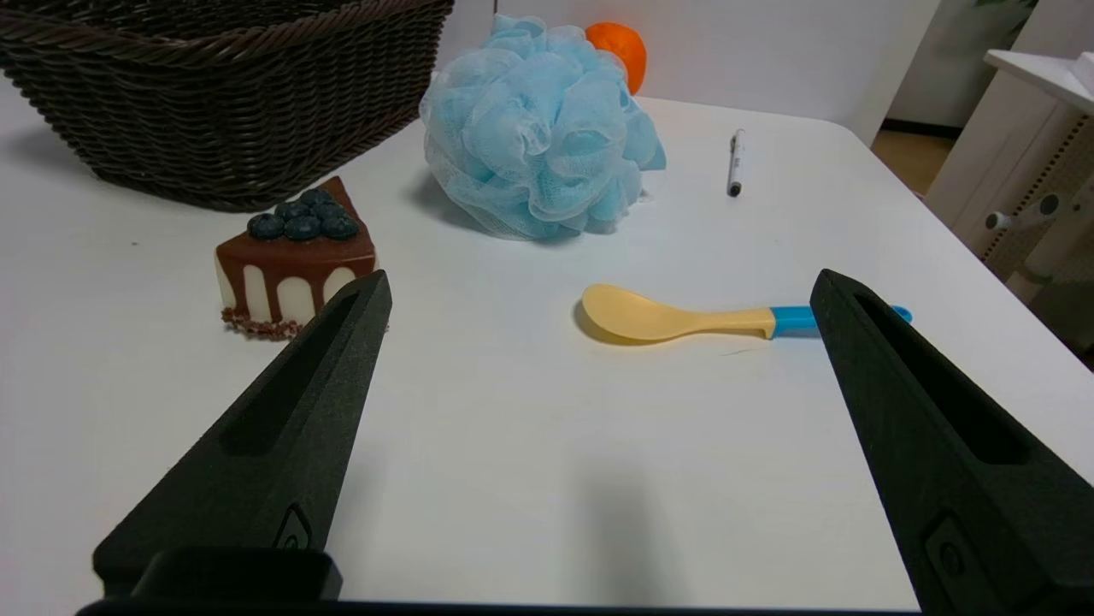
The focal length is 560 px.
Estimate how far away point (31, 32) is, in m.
0.267
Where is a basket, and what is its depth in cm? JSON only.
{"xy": [221, 111], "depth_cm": 28.8}
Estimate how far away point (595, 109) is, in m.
0.294
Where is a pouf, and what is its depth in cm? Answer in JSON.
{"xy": [539, 129], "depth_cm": 29.1}
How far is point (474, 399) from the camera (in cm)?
24.6
